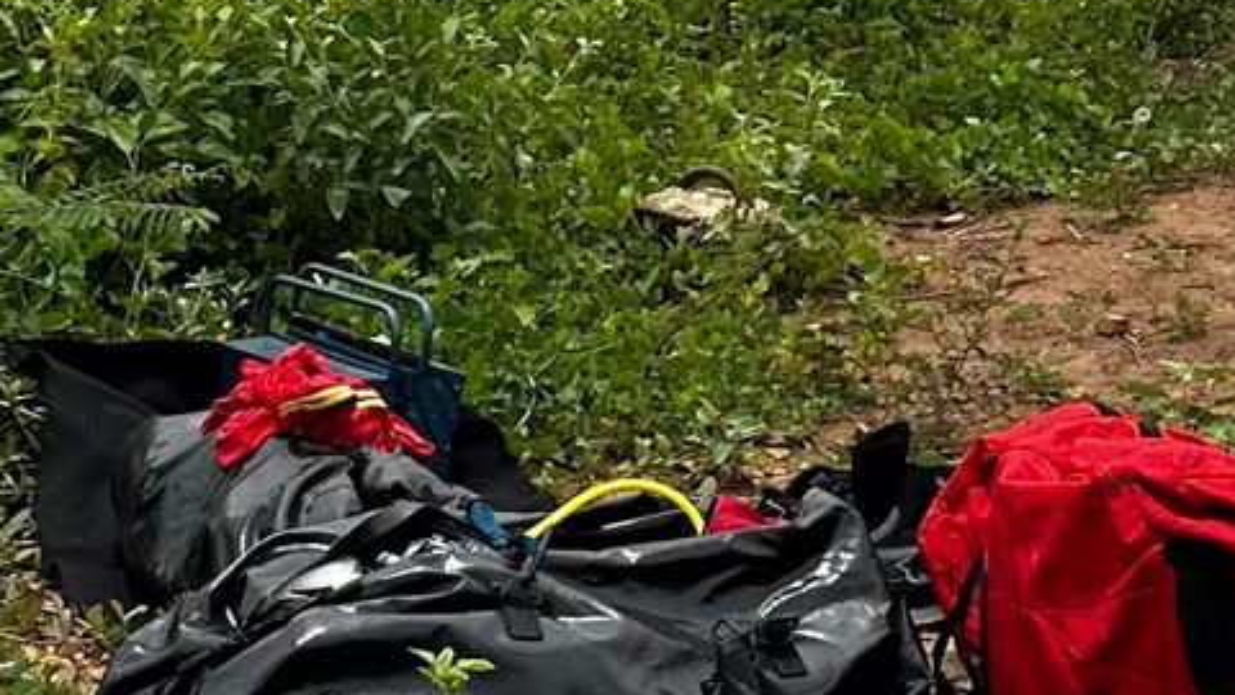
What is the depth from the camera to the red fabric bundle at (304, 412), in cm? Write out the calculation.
Edges: (212, 452), (433, 446)
True size across the line of sight ≈ 39.5 cm
Size in the image = √((433 − 212)² + (452 − 446)²) = 221 px
Focal length ≈ 3040 px
Distance = focal length × true size ÷ size in the image = 3040 × 39.5 ÷ 221 = 543.3 cm
